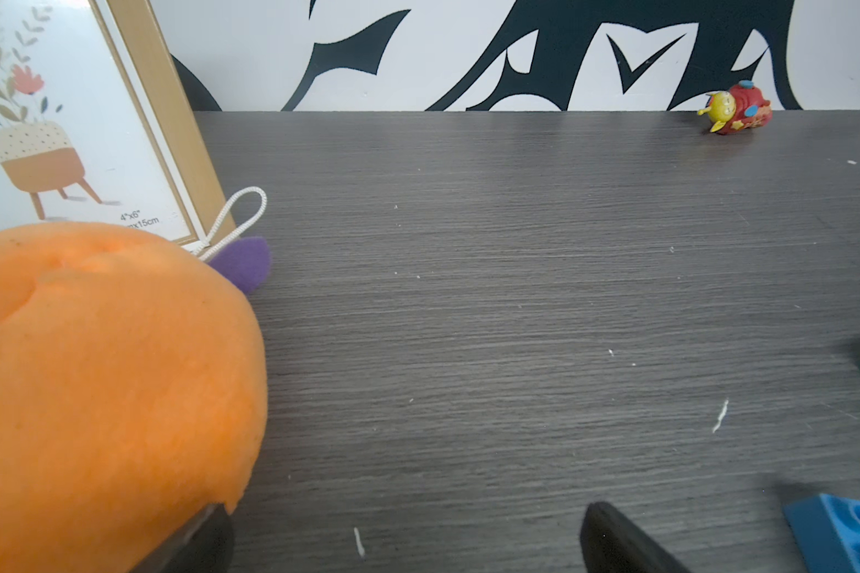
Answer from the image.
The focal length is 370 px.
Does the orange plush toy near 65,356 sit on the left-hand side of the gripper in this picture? yes
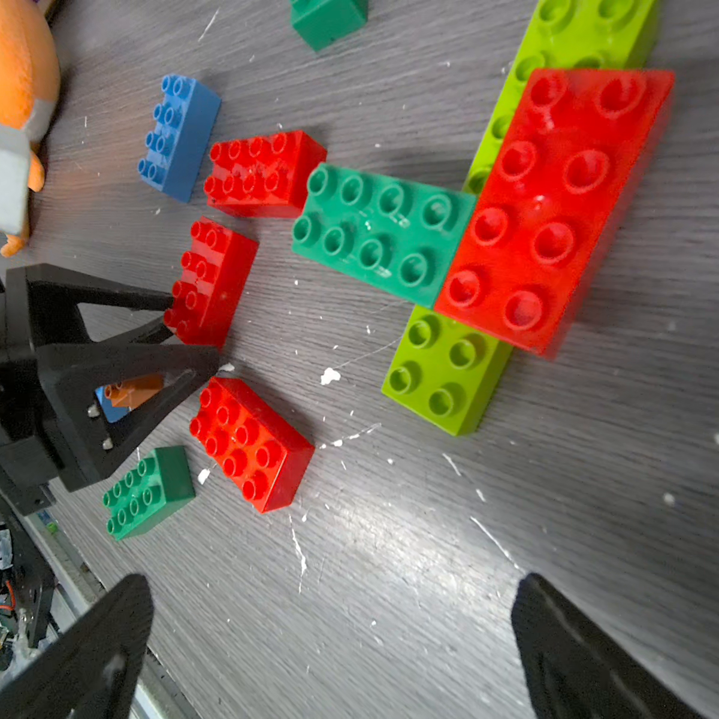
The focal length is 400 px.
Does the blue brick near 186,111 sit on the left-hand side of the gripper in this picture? yes
